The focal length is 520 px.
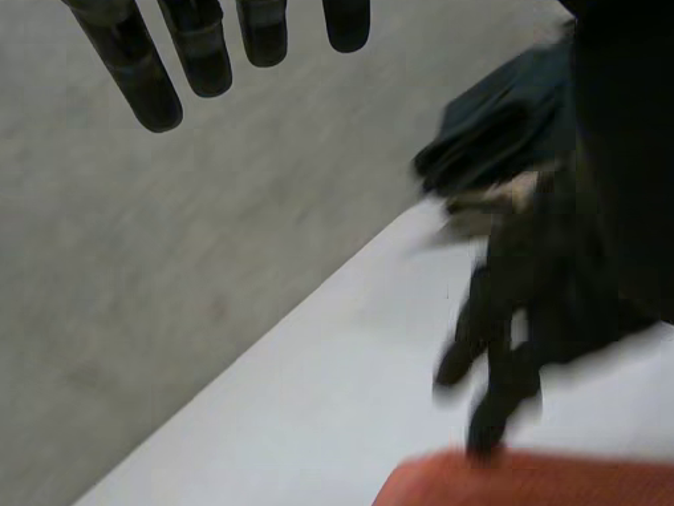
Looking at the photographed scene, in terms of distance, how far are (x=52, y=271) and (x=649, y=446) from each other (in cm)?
60.3

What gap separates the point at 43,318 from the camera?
600 millimetres

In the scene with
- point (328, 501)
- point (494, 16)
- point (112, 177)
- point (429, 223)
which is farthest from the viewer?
point (494, 16)

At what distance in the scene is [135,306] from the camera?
2.183 ft

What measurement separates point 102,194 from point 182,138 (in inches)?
5.34

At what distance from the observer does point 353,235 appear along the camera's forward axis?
35.80 inches

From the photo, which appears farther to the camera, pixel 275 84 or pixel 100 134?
pixel 275 84

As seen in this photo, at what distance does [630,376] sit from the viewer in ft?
1.077

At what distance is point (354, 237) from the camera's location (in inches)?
35.87

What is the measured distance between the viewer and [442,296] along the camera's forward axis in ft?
1.855

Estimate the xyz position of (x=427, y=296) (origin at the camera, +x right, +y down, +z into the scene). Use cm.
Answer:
(10.3, 4.9, 58.6)

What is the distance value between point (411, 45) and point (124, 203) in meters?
0.692

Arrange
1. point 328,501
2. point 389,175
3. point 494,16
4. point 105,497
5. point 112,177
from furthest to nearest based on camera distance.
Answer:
point 494,16
point 389,175
point 112,177
point 105,497
point 328,501

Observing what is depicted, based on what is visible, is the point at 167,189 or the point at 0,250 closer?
the point at 0,250

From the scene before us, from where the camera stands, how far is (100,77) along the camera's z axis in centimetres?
66.8

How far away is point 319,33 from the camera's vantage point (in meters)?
0.910

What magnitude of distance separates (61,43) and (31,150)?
0.471 feet

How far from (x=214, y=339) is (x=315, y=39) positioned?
53.9 cm

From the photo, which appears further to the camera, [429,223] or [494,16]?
[494,16]

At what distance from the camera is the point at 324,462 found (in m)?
0.414

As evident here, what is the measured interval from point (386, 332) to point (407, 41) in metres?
0.735

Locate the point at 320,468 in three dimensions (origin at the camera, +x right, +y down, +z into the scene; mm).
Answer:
(-13, 168, 411)

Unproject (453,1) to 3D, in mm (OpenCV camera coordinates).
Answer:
(271, -586, 1184)
